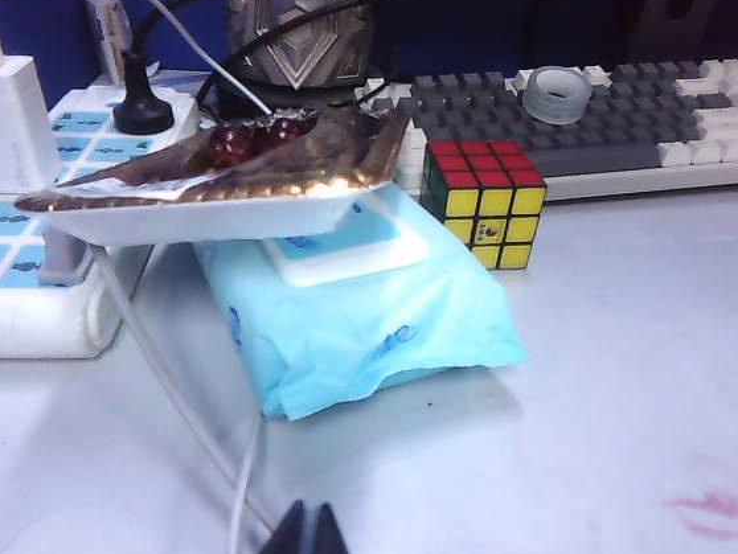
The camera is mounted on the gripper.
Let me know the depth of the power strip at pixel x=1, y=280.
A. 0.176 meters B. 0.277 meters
B
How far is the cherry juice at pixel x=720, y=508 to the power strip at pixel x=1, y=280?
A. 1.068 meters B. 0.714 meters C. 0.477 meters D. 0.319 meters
D
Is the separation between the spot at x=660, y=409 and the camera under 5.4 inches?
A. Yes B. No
B
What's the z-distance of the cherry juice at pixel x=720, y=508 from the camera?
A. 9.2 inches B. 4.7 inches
A
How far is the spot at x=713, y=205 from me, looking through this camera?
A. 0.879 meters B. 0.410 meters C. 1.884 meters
B
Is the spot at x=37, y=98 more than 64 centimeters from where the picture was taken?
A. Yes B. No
B
